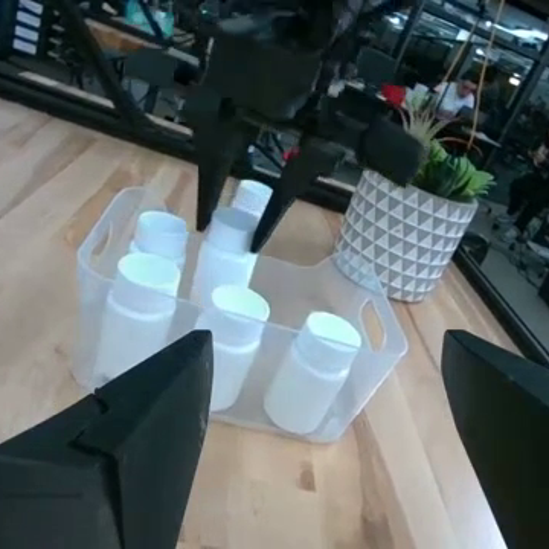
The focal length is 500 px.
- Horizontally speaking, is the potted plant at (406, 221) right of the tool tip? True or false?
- True.
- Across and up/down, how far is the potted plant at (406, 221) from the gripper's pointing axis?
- 0.107 m right; 0.074 m down.
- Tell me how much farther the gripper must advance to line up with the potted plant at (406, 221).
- 0.403 m.
